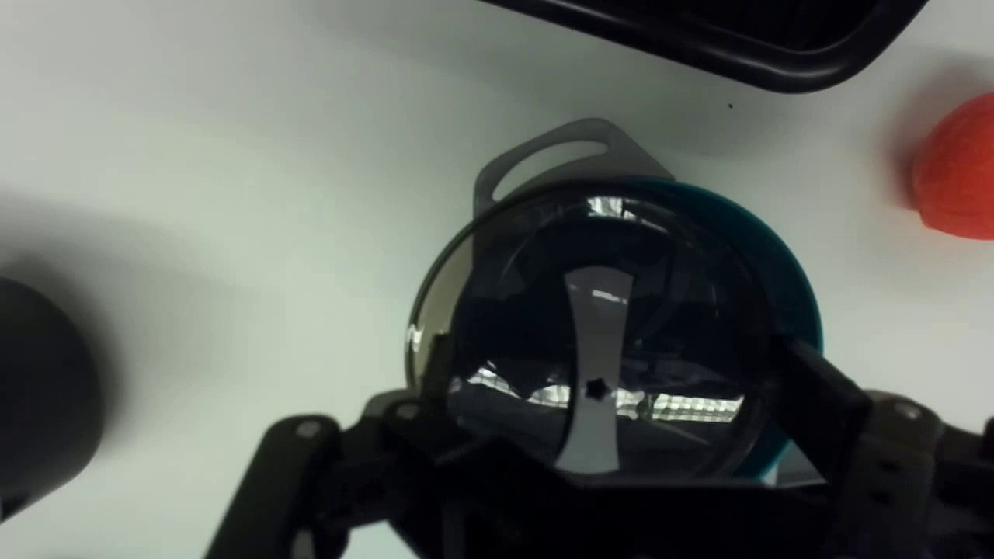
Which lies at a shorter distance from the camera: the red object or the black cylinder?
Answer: Should be the red object.
